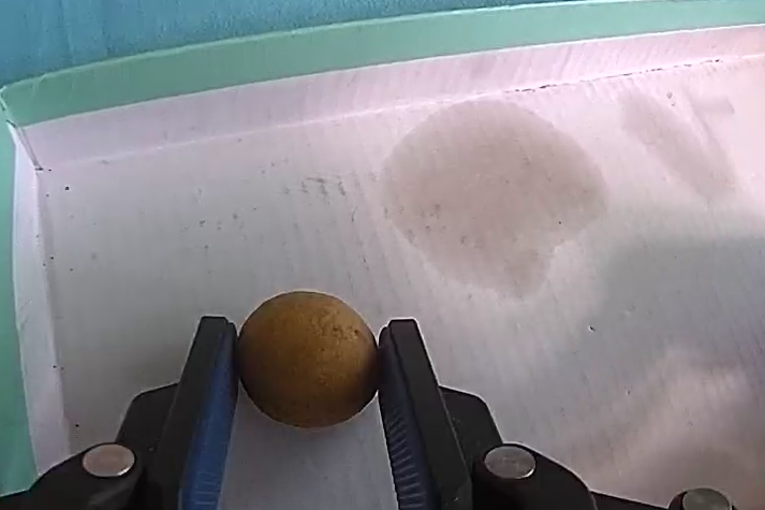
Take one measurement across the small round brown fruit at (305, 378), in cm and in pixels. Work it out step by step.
Actual span ~ 2.4 cm
Opposite edges: (303, 426), (311, 292)
Apparent span = sqrt((311 - 303)**2 + (426 - 292)**2) = 134 px
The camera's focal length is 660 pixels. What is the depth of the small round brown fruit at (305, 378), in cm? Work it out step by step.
Distance = focal length * actual span / apparent span = 660 * 2.4 / 134 = 11.8 cm
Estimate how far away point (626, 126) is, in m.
0.171
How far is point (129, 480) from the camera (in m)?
0.073
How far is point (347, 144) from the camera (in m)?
0.157
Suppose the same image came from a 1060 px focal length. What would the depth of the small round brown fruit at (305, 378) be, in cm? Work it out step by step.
Distance = focal length * actual span / apparent span = 1060 * 2.4 / 134 = 19.0 cm
